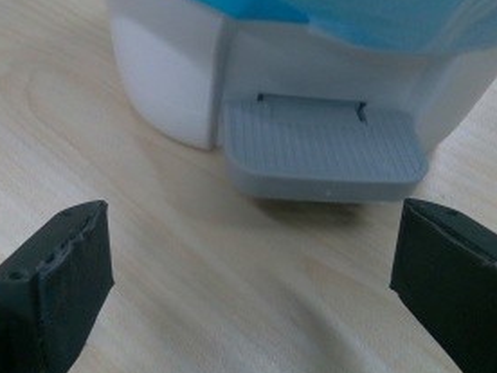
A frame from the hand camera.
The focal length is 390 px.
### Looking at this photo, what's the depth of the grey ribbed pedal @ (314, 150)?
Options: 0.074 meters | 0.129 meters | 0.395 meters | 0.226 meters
0.129 meters

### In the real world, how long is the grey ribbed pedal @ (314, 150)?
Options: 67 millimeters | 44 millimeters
67 millimeters

